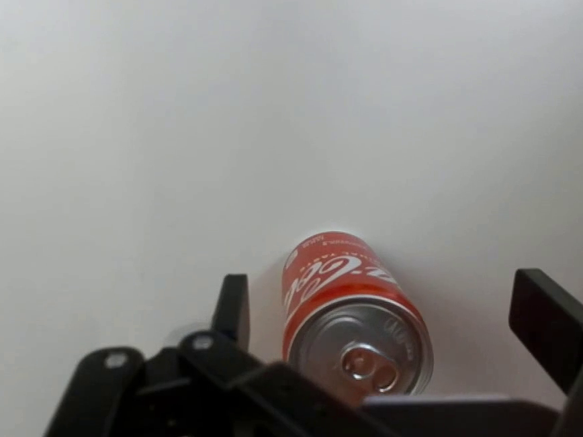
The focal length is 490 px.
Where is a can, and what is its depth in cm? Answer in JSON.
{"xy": [356, 336], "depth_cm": 18.1}
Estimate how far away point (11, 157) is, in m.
0.260
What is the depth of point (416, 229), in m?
0.279
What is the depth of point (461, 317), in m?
0.292
